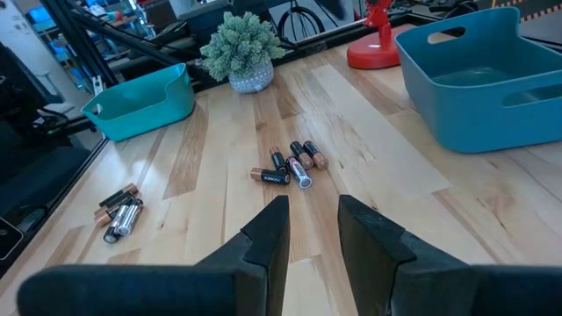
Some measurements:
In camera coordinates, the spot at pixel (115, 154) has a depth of 53 cm.
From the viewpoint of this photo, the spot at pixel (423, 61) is 42 cm away.
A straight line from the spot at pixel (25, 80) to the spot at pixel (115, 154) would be 294 cm long.
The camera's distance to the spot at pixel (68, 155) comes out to 71 cm.
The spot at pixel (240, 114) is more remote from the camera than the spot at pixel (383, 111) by 13 cm.
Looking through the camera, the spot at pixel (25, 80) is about 255 cm away.
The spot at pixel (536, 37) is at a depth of 41 cm.
